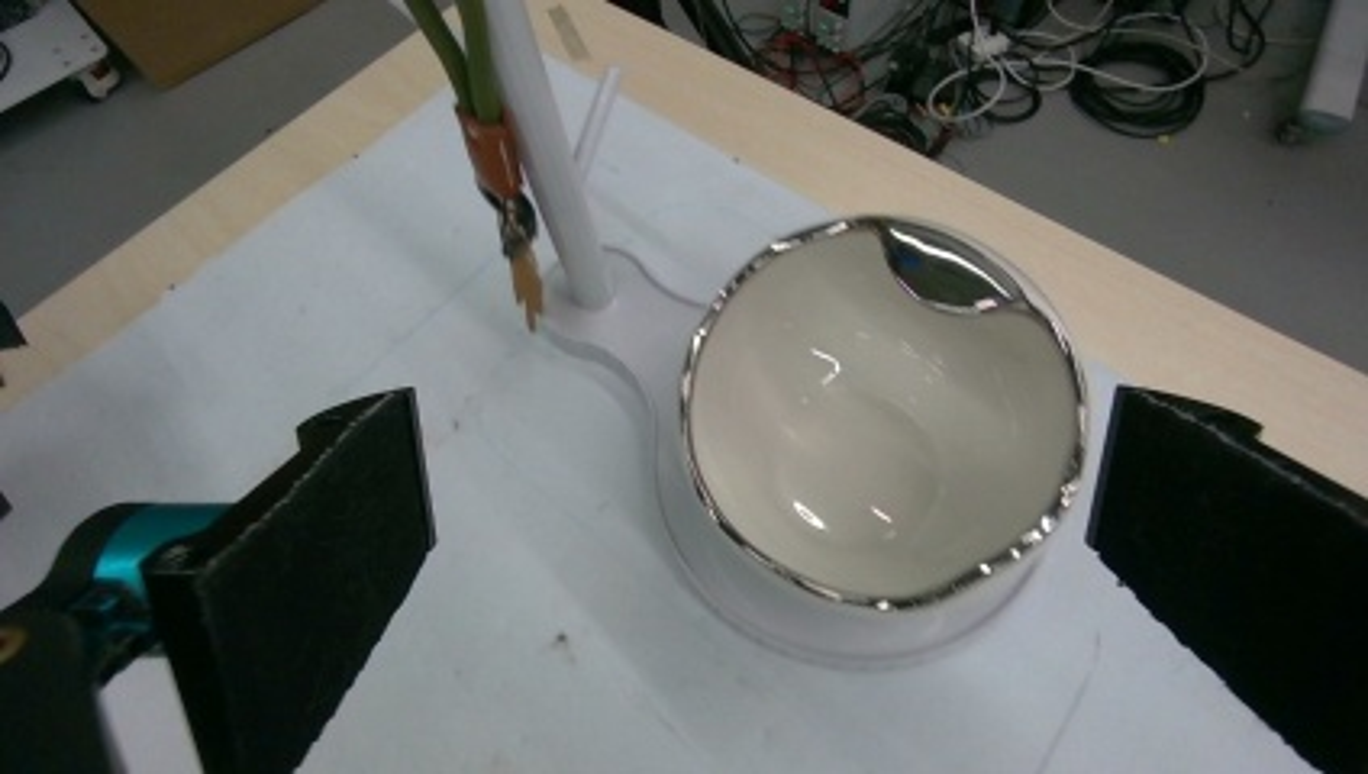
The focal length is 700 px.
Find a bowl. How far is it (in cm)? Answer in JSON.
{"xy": [885, 407], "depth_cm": 29.7}
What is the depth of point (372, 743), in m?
0.28
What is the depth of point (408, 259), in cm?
38.7
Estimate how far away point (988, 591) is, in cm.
26.7
